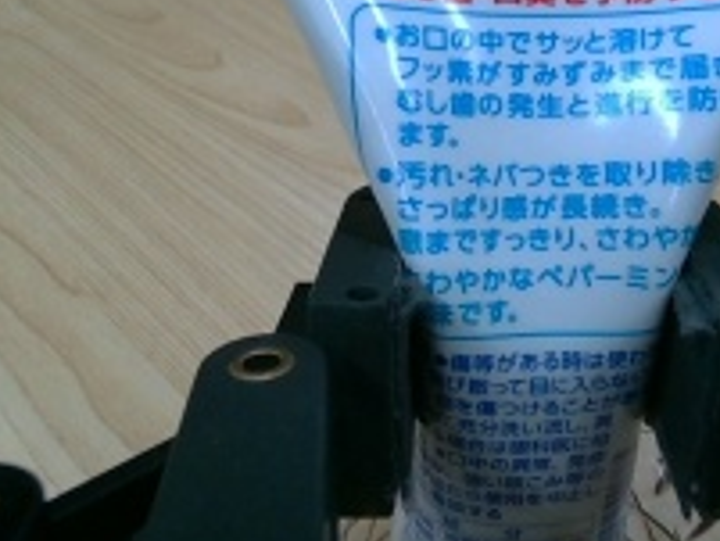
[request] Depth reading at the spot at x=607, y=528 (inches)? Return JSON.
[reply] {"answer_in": 4}
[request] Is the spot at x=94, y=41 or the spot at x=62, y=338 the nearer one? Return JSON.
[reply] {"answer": "spot at x=62, y=338"}
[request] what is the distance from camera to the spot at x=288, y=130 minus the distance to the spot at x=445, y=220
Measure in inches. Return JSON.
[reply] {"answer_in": 8}
